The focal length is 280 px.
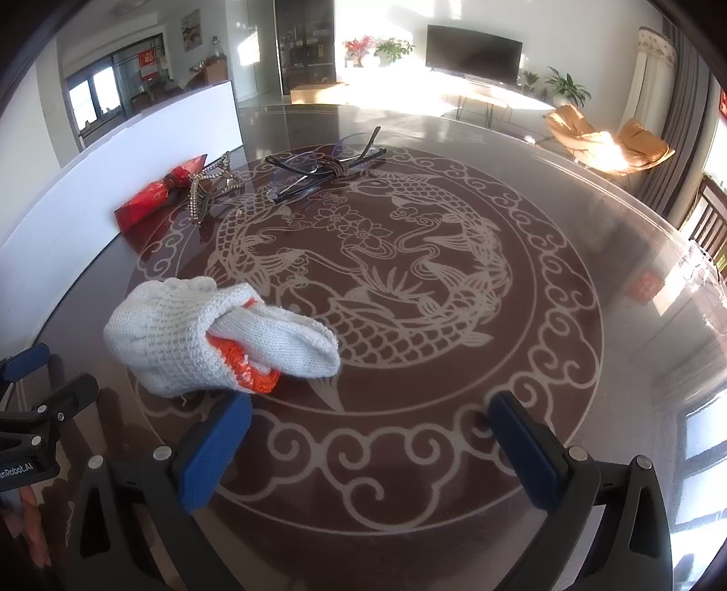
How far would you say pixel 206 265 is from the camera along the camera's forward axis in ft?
0.54

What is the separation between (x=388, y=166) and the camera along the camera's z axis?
0.793 feet

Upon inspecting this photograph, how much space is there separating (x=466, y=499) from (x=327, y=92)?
2.96 meters

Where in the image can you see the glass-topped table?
(568, 318)

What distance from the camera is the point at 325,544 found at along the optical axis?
7.8 centimetres

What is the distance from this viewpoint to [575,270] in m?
0.16

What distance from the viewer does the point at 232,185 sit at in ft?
0.74

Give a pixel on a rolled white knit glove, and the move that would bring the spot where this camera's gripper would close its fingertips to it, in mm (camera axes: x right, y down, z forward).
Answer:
(213, 337), offset (-58, -27, -38)

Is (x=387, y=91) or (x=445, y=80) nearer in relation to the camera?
(x=445, y=80)

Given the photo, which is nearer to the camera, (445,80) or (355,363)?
(355,363)

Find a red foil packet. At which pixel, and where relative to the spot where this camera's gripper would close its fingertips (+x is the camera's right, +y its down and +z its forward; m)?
(156,197), offset (-0.218, -0.154, 0.078)

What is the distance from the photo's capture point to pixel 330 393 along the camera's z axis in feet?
0.38

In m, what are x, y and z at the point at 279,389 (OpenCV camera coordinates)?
(-0.039, 0.034, 0.117)

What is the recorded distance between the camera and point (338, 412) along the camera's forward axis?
0.11 m

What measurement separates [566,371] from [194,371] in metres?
0.17

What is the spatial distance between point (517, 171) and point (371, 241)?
0.723 feet

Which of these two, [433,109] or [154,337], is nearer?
[154,337]

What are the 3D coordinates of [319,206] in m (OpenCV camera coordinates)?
(-0.037, -0.080, 0.199)

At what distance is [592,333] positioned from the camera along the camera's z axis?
13.2cm

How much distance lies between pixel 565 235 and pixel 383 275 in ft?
0.55
